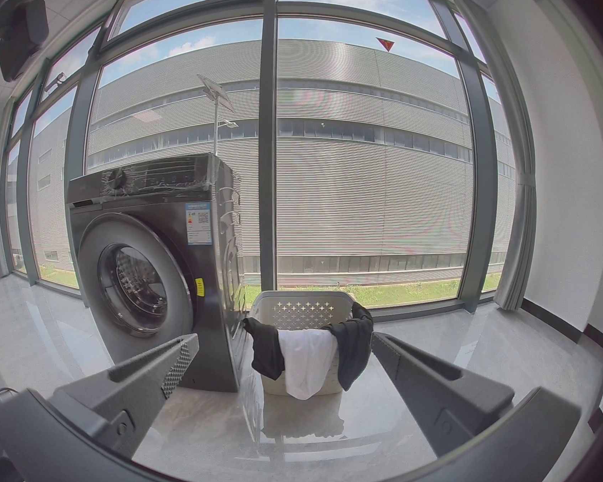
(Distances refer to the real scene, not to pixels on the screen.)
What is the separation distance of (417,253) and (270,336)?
3.536 feet

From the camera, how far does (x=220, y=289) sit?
1.627 ft

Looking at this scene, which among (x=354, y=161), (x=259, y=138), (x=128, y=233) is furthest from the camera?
(x=354, y=161)

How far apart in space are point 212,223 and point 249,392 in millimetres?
681

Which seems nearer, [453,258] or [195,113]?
[195,113]

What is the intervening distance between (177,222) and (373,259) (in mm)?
1046

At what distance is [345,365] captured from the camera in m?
0.506

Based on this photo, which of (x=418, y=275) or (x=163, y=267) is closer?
(x=163, y=267)

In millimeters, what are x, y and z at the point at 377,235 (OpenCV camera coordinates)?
(454, -34, 1078)

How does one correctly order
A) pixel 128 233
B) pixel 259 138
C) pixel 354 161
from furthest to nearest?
pixel 354 161 → pixel 259 138 → pixel 128 233

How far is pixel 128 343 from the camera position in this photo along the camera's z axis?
47.6 cm

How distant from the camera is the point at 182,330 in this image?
462mm

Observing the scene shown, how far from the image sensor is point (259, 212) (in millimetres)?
855

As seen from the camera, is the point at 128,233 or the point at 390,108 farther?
the point at 390,108

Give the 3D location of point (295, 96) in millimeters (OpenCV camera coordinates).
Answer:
(-19, -803, 879)

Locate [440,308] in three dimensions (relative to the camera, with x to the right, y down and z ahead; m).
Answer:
(1.042, 0.493, 1.173)

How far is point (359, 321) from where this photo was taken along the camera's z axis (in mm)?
549

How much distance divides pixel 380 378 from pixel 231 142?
1.395 meters

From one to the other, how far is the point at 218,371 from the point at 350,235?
0.923 metres

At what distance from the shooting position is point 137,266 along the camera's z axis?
0.495 m

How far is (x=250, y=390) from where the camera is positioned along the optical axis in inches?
24.22

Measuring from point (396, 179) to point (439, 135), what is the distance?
1.687 feet

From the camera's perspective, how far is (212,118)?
885 mm
